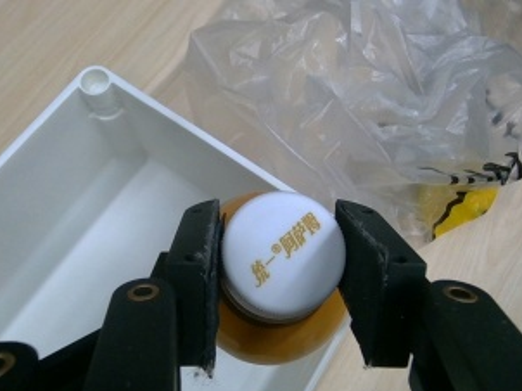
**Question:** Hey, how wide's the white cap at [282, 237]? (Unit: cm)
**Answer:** 3.0 cm

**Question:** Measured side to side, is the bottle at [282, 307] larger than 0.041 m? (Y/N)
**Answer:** N

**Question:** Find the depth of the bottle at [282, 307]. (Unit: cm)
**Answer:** 8.7 cm

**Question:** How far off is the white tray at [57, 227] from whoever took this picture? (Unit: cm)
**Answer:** 26.1 cm

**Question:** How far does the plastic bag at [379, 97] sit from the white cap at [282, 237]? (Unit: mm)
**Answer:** 163 mm

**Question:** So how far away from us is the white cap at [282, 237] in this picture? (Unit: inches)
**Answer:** 3.6 in

